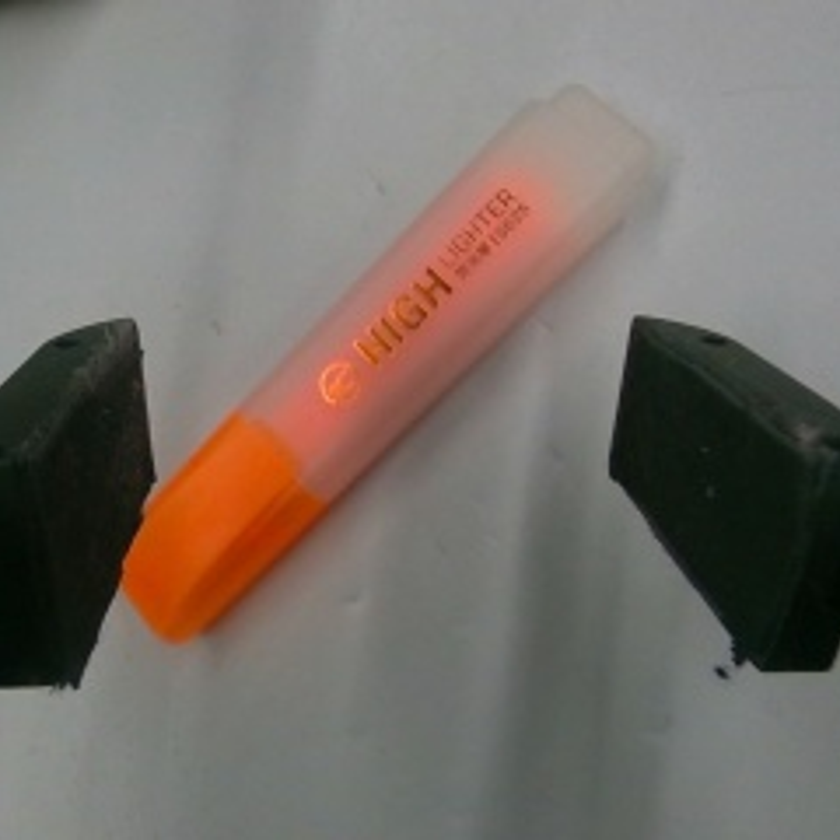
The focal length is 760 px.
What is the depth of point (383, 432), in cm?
13.5
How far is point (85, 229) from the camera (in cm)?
16.9
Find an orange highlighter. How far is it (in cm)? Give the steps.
Pixel: (537, 201)
Edge pixels: (135, 601), (617, 118)
Span in the image = sqrt((617 - 135)^2 + (601 - 118)^2) = 682 px
True span ≈ 11.9 cm
Distance = focal length * true span / span in the image = 760 * 11.9 / 682 = 13.3 cm
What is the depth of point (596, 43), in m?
0.14
